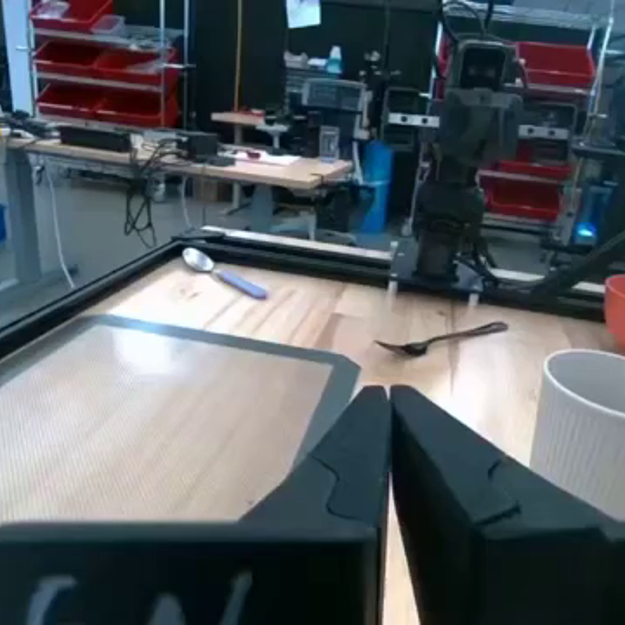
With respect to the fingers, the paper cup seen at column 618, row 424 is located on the right.
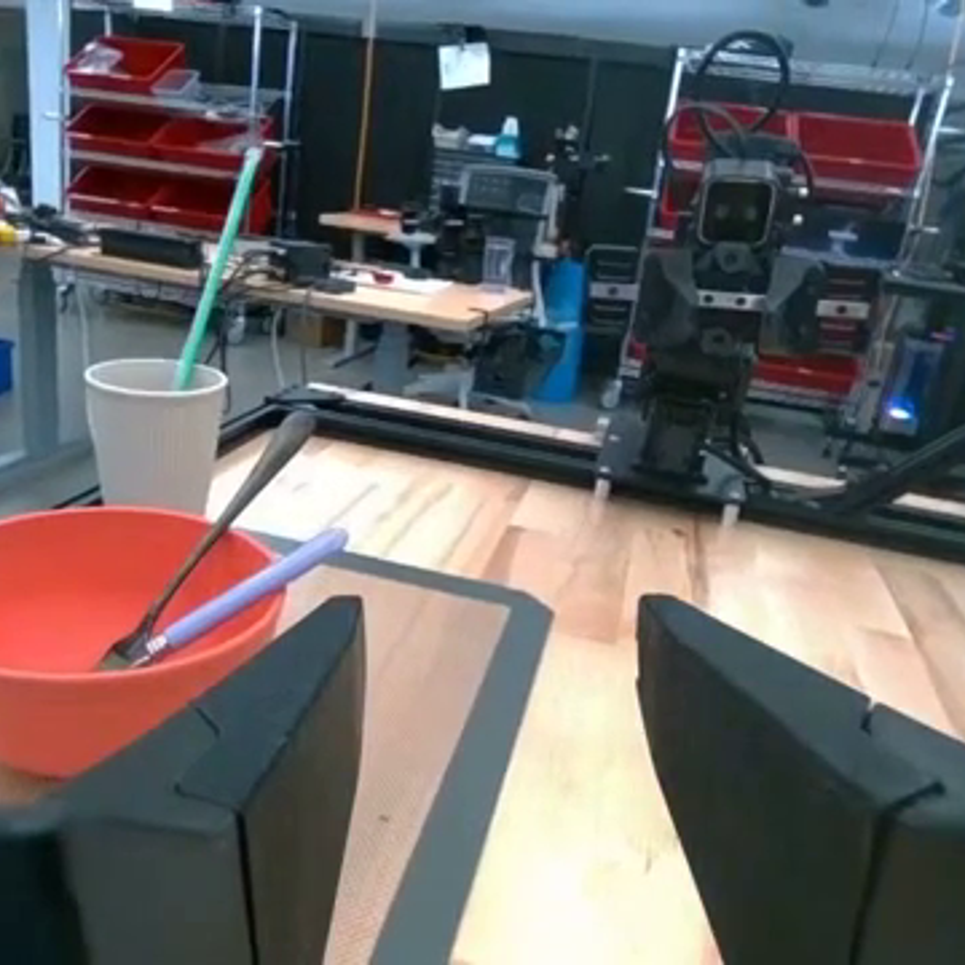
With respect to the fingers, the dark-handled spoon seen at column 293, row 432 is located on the left.
